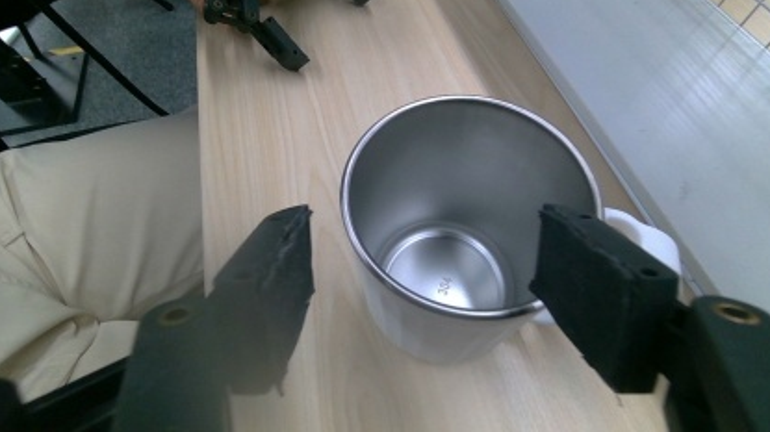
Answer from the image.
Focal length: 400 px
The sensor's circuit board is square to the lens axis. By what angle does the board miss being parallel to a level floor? 29 deg
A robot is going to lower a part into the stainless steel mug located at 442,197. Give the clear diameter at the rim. 8.0 cm
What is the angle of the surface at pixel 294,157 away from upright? 90 deg
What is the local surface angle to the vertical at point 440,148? 14 deg
